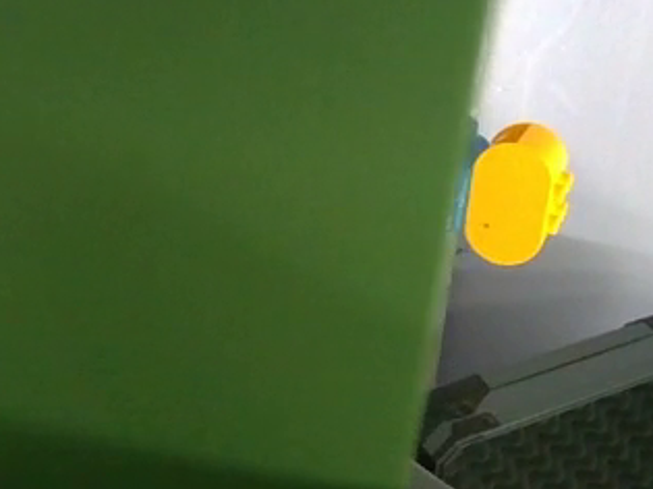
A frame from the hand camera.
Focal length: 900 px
- the spot at pixel (589, 65) distance from viewpoint (cm): 55.9
- depth at the spot at pixel (562, 390) (cm): 48.7
- the spot at pixel (616, 67) distance from viewpoint (cm): 55.3
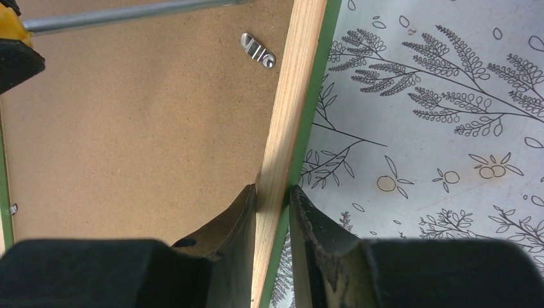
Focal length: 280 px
- the spot at pixel (444, 254) distance from viewpoint (cm): 3.2
- depth at the spot at pixel (339, 169) (cm): 14.5
- the spot at pixel (401, 18) distance from viewpoint (cm): 11.9
